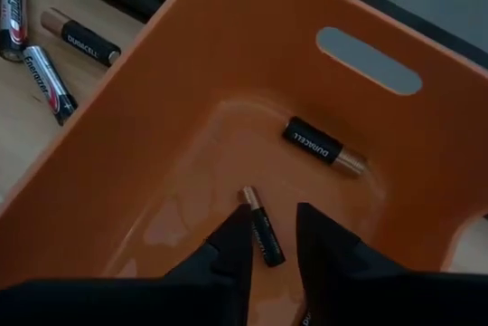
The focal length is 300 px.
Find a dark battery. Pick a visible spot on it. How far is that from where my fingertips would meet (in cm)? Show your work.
Where the fingertips would meet: at (266, 214), depth ≈ 10.9 cm
Dark battery: at (263, 227), depth ≈ 15.3 cm
Ahead = object depth - fingertip depth = 15.3 - 10.9 = 4.4 cm
Right of the fingertips ≈ 0.2 cm
Down from the fingertips ≈ 1.4 cm
Total distance = sqrt(ahead^2 + right^2 + down^2) = sqrt(4.4^2 + 0.2^2 + 1.4^2) = 4.6 cm
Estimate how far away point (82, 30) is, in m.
0.171
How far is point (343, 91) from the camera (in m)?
0.139
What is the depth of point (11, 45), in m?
0.169
